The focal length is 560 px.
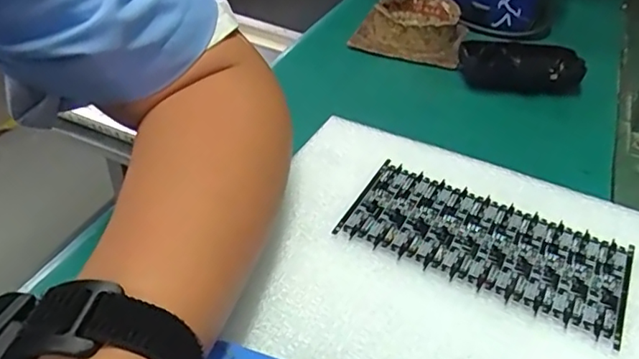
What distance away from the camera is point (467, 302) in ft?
1.005

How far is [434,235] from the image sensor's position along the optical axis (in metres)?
0.340

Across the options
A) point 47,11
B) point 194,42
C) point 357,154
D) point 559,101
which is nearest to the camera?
point 47,11

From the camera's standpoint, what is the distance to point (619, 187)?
0.415m

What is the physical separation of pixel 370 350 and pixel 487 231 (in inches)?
4.38

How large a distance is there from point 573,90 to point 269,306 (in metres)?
0.353

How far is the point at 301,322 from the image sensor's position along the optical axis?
29.7 centimetres

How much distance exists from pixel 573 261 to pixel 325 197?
156mm

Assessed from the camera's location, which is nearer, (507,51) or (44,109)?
(44,109)

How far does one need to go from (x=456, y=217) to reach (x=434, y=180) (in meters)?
0.036

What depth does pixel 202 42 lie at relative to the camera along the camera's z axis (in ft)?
1.056

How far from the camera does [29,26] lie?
0.274 metres

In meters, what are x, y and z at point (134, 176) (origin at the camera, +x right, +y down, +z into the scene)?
(-0.107, -0.002, 0.329)

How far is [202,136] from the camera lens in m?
0.328

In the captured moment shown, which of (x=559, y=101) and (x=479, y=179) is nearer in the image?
(x=479, y=179)

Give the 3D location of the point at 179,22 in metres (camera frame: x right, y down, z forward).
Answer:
(-0.077, -0.086, 0.309)

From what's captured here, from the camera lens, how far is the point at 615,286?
31.2cm

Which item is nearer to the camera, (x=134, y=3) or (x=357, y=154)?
(x=134, y=3)

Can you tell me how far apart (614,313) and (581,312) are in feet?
0.061

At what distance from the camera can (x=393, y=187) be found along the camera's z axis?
14.69 inches

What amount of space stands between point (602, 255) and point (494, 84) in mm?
216

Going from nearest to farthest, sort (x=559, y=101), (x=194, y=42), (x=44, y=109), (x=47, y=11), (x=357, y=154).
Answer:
1. (x=47, y=11)
2. (x=194, y=42)
3. (x=44, y=109)
4. (x=357, y=154)
5. (x=559, y=101)

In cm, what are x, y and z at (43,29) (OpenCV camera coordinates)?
(-13.4, -7.3, 27.6)
